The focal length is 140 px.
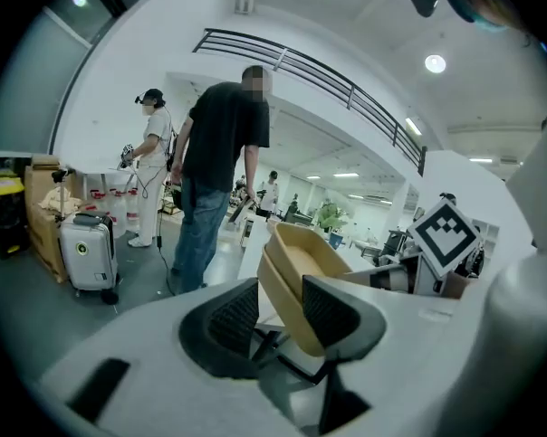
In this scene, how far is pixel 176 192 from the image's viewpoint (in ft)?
4.267

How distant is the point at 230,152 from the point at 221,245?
1.652 m

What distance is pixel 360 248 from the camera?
2839 millimetres

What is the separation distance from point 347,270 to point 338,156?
3.897 m

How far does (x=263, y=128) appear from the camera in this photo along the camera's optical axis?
2.370 ft

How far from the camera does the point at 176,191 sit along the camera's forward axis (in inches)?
51.17

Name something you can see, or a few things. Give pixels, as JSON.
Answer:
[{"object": "dark railing", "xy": [301, 69]}]

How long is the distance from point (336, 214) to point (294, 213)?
14.038 ft

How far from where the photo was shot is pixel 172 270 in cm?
112.1

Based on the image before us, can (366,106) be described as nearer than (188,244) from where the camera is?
No

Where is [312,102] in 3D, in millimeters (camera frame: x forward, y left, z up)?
(1741, -629, 1876)

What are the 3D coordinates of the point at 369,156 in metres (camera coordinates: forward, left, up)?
(2.436, -2.084, 1.349)

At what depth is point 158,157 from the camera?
3.349ft

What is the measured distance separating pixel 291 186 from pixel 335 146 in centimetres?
283.6

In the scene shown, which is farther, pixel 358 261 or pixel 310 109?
pixel 310 109

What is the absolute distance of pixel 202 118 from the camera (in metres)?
0.632

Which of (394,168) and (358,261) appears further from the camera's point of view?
(394,168)

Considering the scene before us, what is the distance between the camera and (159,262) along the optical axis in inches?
45.31
